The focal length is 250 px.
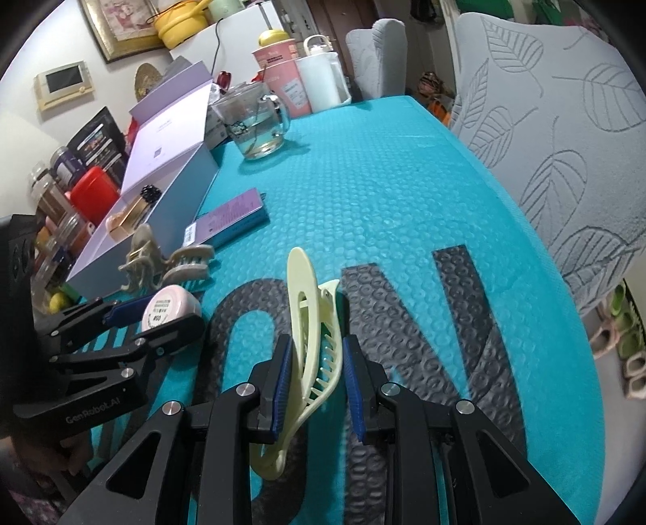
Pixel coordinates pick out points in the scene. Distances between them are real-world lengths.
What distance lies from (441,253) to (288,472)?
0.155 metres

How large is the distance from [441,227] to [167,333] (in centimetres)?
19.2

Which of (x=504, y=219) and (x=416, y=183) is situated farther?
(x=416, y=183)

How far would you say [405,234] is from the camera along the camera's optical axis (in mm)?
165

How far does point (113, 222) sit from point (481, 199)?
1.643 ft

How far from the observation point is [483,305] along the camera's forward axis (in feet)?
0.379

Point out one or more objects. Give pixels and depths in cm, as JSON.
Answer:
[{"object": "pale yellow hair clip", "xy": [309, 335], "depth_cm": 11.0}]

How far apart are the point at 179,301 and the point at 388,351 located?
0.133 metres

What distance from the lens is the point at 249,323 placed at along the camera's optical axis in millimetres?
160

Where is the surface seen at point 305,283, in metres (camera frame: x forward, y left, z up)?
(0.123, 0.006, -0.004)

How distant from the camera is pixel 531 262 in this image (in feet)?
0.380

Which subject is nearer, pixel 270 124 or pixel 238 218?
pixel 238 218

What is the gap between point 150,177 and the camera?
35.0 cm

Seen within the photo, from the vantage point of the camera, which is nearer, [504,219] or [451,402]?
[451,402]

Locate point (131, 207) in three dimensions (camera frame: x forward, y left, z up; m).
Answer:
(0.314, 0.306, 0.111)

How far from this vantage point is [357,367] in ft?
0.291

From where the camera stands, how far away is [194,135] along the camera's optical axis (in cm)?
33.3

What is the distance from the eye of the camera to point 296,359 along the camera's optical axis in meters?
0.106
